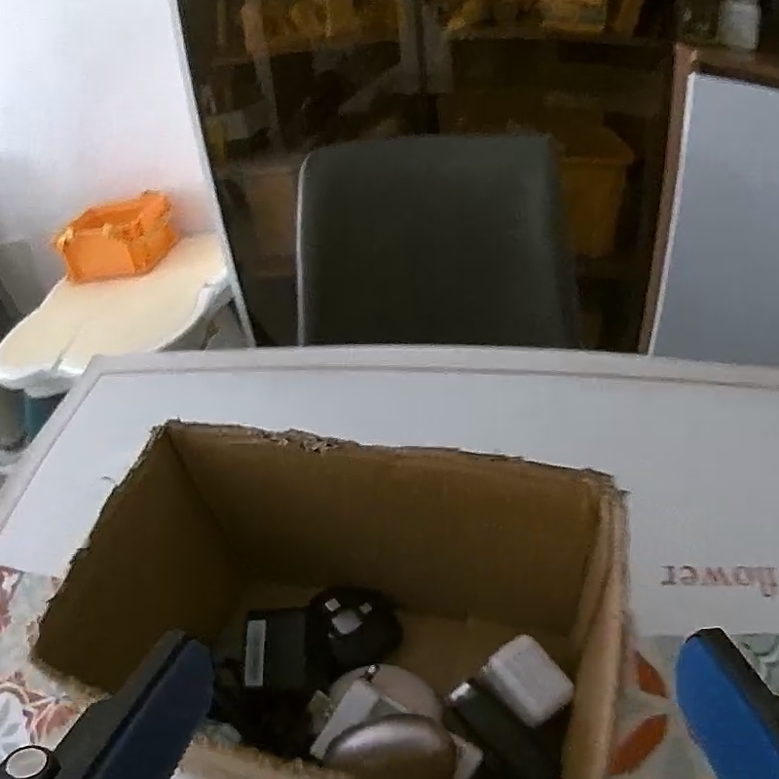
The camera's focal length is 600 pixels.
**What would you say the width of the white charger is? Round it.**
3 centimeters.

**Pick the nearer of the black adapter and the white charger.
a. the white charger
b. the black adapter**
a

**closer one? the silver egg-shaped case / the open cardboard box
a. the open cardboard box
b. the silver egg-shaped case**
b

